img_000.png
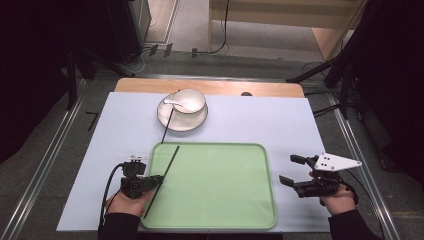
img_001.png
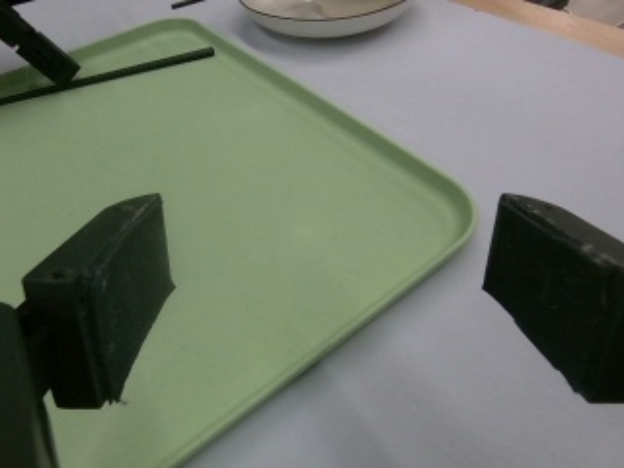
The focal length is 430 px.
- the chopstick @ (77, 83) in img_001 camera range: 36 centimetres
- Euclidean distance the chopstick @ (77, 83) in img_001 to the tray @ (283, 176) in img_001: 23 centimetres
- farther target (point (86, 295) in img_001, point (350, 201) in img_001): point (350, 201) in img_001
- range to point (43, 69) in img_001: 34 centimetres
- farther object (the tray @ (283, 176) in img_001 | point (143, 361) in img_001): the tray @ (283, 176) in img_001
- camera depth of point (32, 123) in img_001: 33 centimetres
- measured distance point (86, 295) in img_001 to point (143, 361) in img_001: 13 centimetres
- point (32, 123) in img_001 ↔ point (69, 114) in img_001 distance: 3 centimetres
